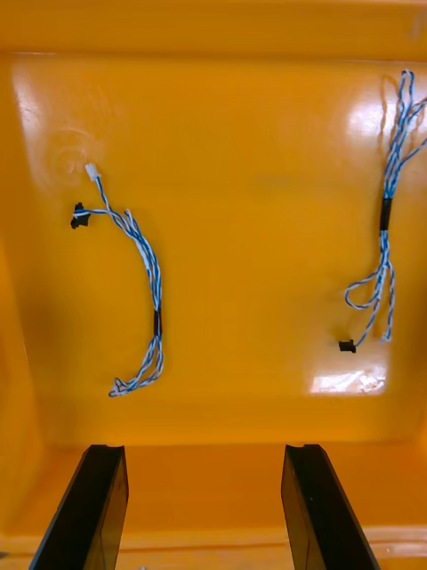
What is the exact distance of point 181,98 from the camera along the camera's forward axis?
185 mm

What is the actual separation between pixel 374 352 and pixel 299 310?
68 mm

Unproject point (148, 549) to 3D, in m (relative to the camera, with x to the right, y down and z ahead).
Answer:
(-0.038, 0.173, 0.228)

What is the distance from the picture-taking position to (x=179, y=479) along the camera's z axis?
255mm

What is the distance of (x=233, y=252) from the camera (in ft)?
0.713

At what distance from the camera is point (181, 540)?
0.225 metres

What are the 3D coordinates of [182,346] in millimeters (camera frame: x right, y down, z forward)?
(-16, 43, 242)

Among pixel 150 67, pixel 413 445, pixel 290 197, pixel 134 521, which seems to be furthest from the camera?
pixel 413 445

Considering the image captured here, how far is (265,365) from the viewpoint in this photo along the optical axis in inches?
9.87

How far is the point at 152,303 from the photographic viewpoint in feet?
0.749

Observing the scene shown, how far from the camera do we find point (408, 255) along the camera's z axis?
0.727 ft

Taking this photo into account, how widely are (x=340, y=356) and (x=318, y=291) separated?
56 mm

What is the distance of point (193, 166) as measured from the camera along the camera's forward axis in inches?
7.78

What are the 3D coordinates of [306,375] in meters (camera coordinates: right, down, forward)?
(0.073, 0.066, 0.256)

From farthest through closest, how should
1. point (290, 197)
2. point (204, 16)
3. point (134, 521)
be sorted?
point (134, 521)
point (290, 197)
point (204, 16)

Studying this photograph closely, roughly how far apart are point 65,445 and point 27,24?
272 millimetres

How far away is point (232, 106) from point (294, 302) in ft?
0.407

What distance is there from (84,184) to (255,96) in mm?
105

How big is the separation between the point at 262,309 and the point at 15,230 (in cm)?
16.1

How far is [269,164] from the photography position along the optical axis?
0.652 feet

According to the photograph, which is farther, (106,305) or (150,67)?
(106,305)

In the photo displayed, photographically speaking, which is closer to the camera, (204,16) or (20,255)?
(204,16)

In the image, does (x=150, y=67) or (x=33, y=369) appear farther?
(x=33, y=369)
